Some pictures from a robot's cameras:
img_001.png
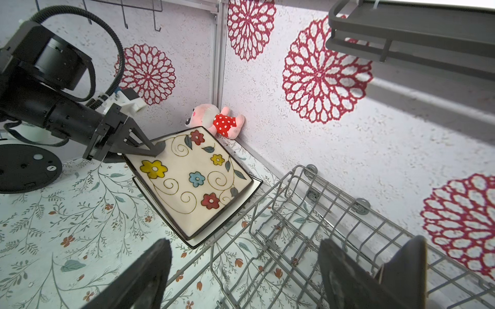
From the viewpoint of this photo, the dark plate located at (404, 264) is 15.8 cm away.
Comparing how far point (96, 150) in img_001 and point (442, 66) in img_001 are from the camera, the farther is point (96, 150) in img_001.
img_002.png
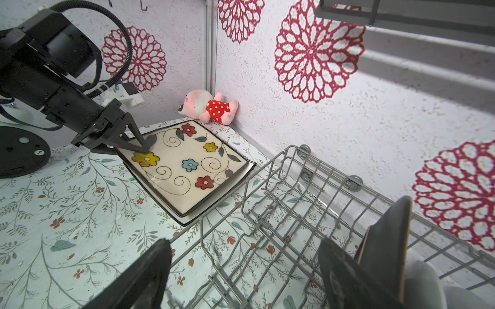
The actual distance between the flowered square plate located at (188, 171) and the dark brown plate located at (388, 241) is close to 33.6 cm.
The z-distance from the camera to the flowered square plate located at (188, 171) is 37.4 cm.
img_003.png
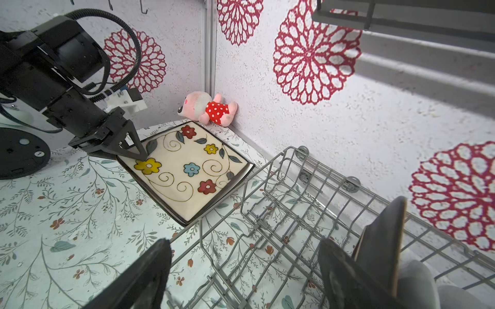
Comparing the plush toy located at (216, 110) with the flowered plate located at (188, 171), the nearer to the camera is the flowered plate.
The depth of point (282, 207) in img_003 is 39.7 cm.
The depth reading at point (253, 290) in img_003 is 26.8 cm.
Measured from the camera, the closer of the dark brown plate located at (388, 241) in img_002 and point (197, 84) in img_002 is the dark brown plate located at (388, 241) in img_002.
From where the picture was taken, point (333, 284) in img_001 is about 8.1 cm away.
